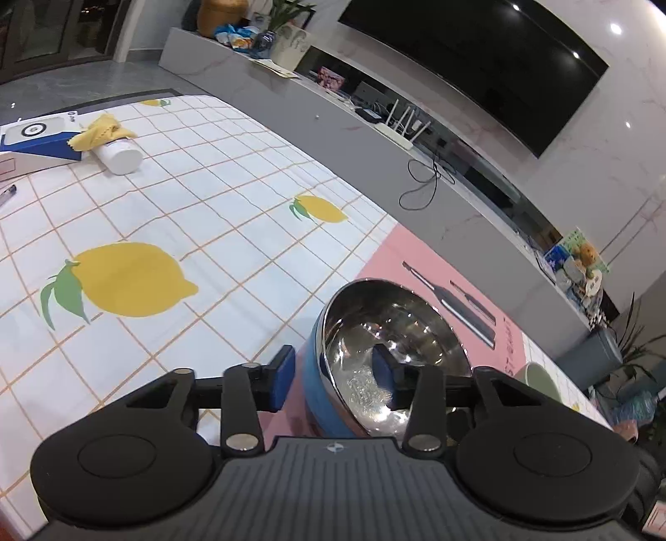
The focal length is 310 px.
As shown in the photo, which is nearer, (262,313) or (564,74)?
(262,313)

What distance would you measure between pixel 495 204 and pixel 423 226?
0.461 meters

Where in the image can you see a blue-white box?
[37,140]

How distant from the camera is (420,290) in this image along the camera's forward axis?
37.1cm

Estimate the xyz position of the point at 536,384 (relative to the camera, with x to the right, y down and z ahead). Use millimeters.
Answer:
(248, 130, 306)

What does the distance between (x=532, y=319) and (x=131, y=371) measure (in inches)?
66.05

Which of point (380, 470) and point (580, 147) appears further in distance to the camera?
point (580, 147)

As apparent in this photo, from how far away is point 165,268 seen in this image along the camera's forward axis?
216mm

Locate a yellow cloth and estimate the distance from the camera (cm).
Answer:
(104, 132), 22.1 cm

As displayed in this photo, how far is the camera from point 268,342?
0.224 meters

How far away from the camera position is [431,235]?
1398 mm

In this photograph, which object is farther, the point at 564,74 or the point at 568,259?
the point at 568,259

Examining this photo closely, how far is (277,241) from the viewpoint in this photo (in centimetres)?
30.1

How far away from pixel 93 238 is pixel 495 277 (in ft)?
4.980

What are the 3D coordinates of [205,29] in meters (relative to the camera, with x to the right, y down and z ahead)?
(-0.785, -1.509, 1.301)

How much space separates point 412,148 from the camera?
4.396 ft

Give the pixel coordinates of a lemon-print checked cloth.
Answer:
[167,233]

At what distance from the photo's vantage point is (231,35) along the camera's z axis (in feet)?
4.242

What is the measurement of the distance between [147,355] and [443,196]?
4.389 feet

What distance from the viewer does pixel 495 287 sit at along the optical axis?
1.381 m
